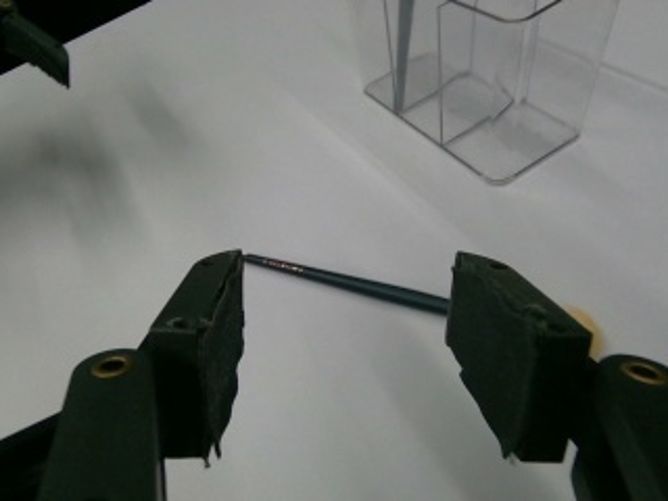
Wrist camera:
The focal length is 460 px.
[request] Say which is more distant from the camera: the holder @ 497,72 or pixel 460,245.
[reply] Pixel 460,245
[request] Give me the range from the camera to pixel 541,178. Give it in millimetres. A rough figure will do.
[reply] 235 millimeters
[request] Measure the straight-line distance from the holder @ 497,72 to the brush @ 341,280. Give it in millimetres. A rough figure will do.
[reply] 111 millimeters
